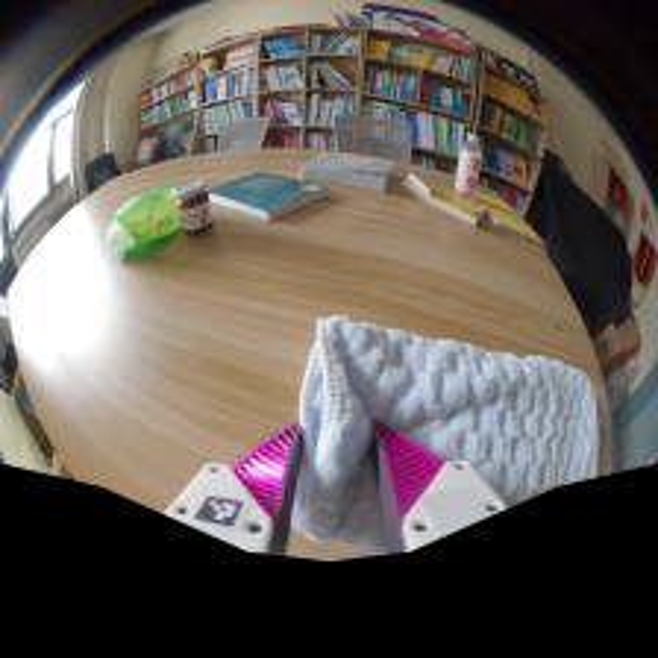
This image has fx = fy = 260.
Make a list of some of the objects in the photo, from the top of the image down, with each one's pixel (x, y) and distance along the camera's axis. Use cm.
1. gray chair: [359, 136]; 111.0 cm
2. gray chair: [236, 136]; 153.2 cm
3. wooden bookshelf: [424, 154]; 148.8 cm
4. white bottle: [468, 174]; 51.1 cm
5. teal book: [257, 195]; 45.5 cm
6. brown jar: [192, 198]; 32.4 cm
7. open book: [486, 207]; 55.8 cm
8. green plastic bag: [151, 218]; 33.8 cm

